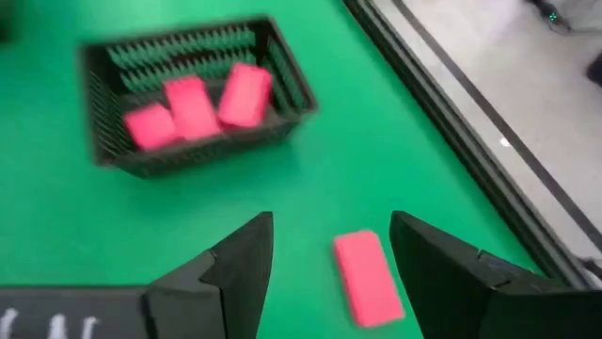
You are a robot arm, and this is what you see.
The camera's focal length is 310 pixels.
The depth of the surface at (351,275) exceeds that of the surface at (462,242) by 0.13 metres.
